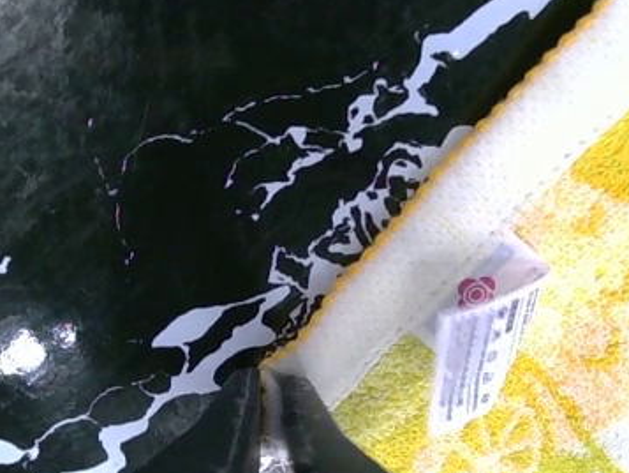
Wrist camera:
Q: what is distance of the spot at pixel <29, 69> to the camera
Use centimetres. Reply in plain English.
A: Maybe 12.0 cm.
Q: quick q: the spot at pixel <529, 67> under 19 cm from the cam?
A: yes
Q: In this photo, does the spot at pixel <46, 184> lie less than 30 cm from the point the shot was taken from?
A: yes
Q: Looking at this photo, is the spot at pixel <430, 163> or the spot at pixel <76, 62> farther from where the picture was taken? Reply in plain English.
A: I think the spot at pixel <430, 163>.
